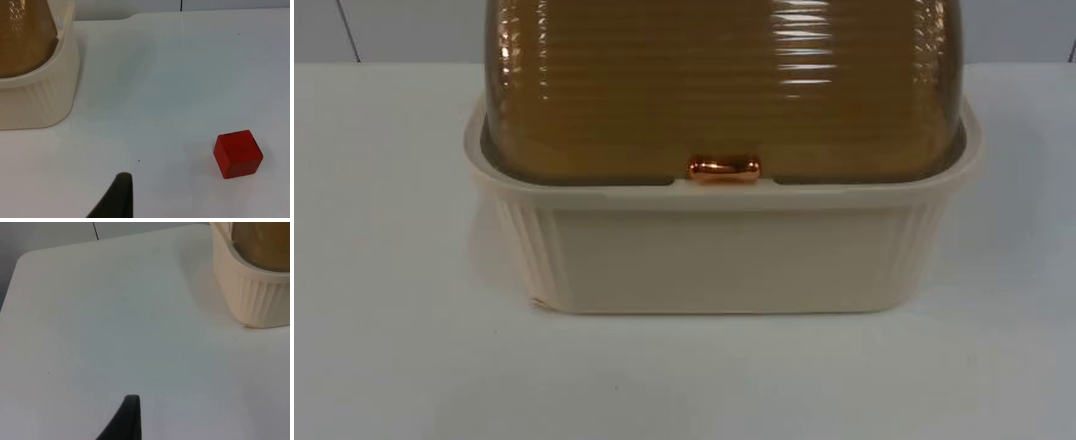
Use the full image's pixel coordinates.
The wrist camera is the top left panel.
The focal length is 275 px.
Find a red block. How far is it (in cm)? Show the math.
Pixel: (237, 154)
Edge pixels: (215, 158), (260, 149)
Size in the image = √((260 - 215)² + (158 - 149)²) = 46 px
Actual size ≈ 6.7 cm
Distance from the camera = focal length × actual size / size in the image = 275 × 6.7 / 46 = 40.1 cm
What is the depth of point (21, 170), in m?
0.427
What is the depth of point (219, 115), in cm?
48.6
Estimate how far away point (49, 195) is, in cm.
39.8
